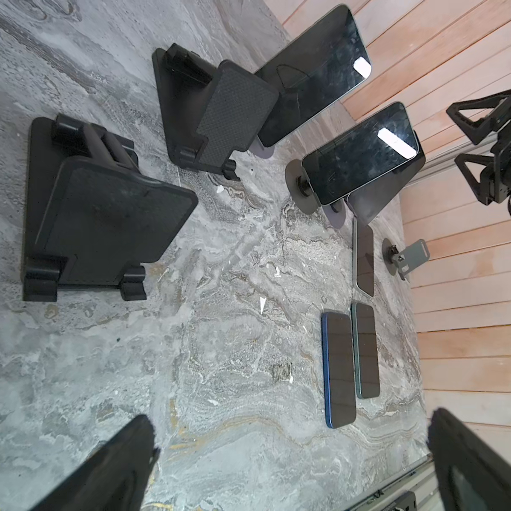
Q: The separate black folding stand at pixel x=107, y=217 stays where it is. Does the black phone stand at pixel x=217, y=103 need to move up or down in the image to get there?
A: down
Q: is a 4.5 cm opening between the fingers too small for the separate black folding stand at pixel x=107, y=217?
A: Yes
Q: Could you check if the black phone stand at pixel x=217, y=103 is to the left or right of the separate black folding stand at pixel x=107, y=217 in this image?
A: right
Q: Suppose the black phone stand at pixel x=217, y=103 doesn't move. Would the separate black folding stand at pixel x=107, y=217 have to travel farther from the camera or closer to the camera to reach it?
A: farther
